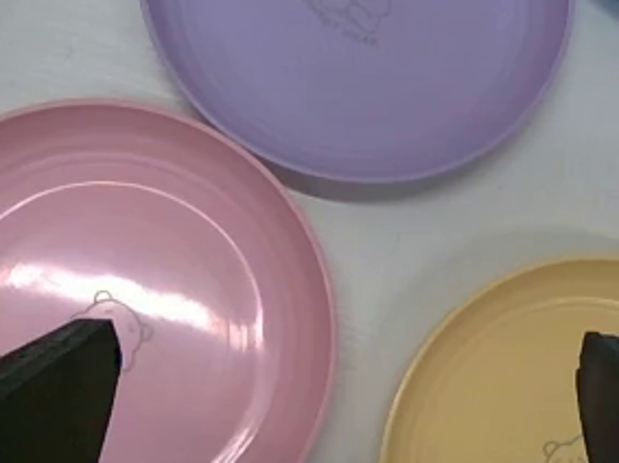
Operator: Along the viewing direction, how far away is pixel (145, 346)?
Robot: Roughly 37.2 centimeters from the viewpoint.
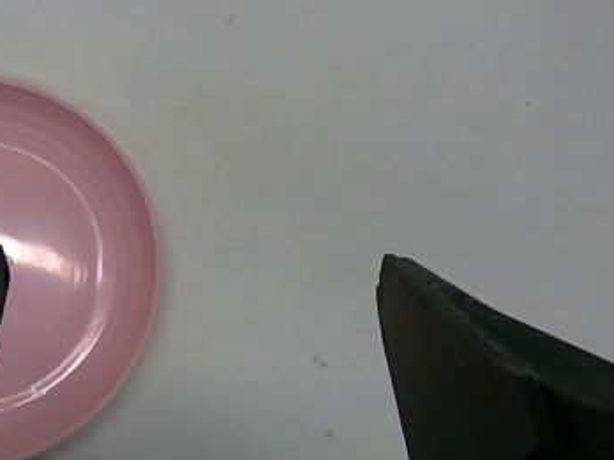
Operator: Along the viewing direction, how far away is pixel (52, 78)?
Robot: Roughly 37.4 centimeters from the viewpoint.
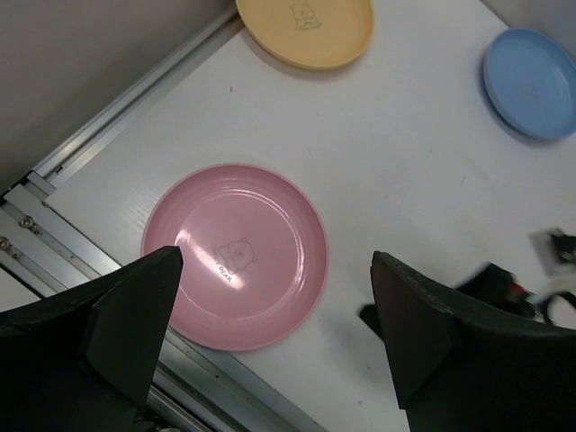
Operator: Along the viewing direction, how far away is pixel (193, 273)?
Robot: Roughly 37.8 centimeters from the viewpoint.
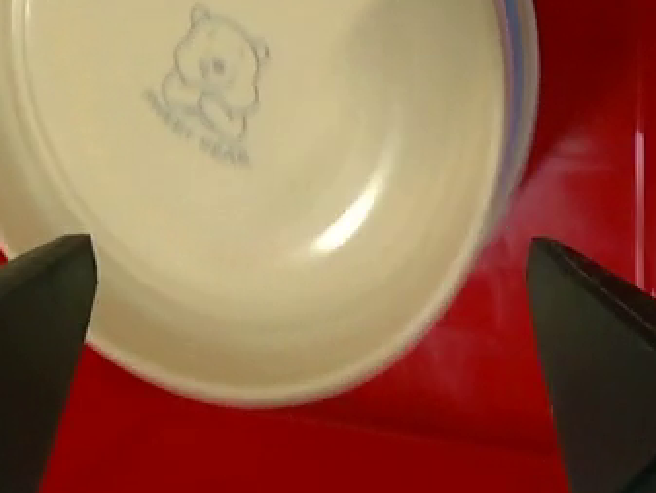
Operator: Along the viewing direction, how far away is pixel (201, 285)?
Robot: Roughly 25.8 centimeters from the viewpoint.
